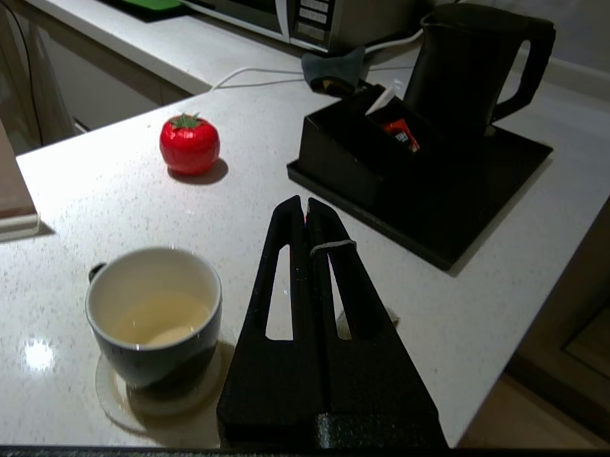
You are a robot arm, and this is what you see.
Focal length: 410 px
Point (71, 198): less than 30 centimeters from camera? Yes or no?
no
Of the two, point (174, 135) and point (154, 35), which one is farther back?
point (154, 35)
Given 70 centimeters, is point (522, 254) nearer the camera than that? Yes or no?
yes
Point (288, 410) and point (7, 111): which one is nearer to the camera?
point (288, 410)
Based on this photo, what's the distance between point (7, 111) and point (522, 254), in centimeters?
178.1
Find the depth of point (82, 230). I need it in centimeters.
43.7
